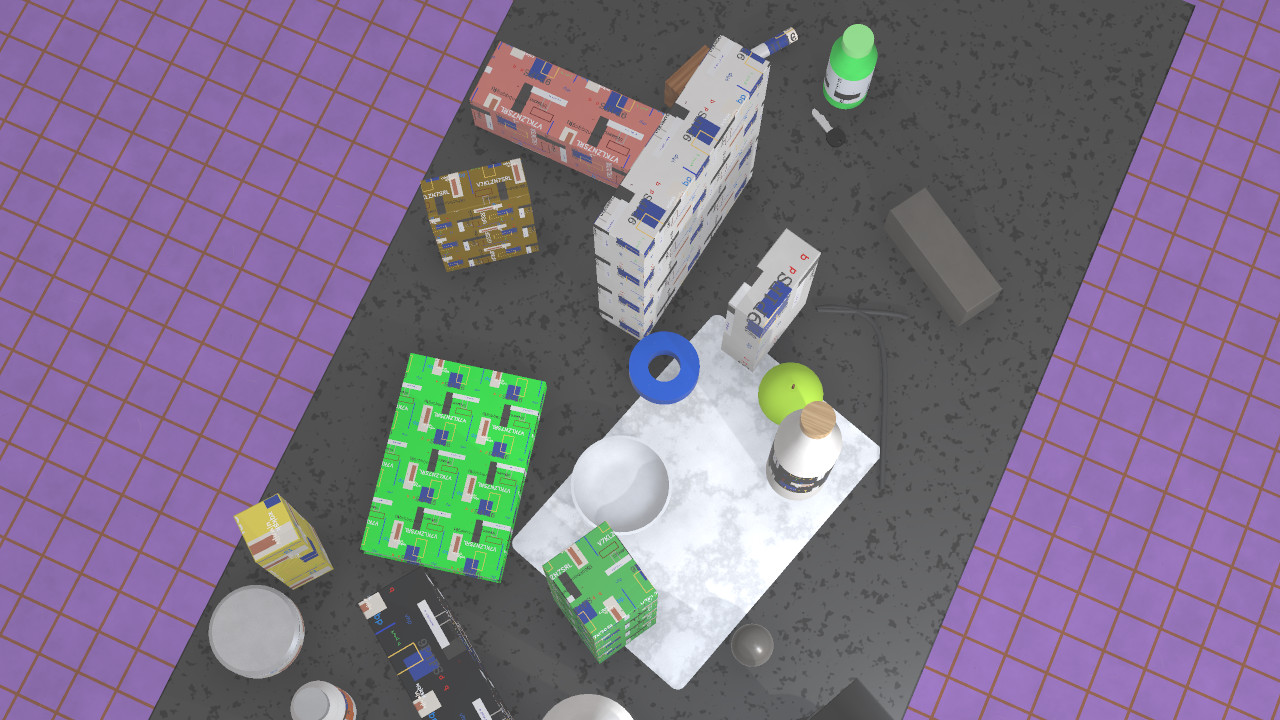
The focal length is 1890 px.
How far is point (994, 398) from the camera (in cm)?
185.3
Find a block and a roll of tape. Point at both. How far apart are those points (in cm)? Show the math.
Block: pixel (941, 256), depth ≈ 183.0 cm
Roll of tape: pixel (672, 349), depth ≈ 184.5 cm
Gap across the image ≈ 27.5 cm
Depth gap = 184.5 - 183.0 = 1.5 cm
Distance = √(gap across the image² + depth gap²) = √(27.5² + 1.5²) = 27.5 cm
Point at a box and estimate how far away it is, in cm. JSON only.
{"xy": [680, 188], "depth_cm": 160.3}
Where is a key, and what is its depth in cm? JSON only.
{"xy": [830, 131], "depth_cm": 191.8}
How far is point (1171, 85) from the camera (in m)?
2.771
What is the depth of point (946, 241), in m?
1.834
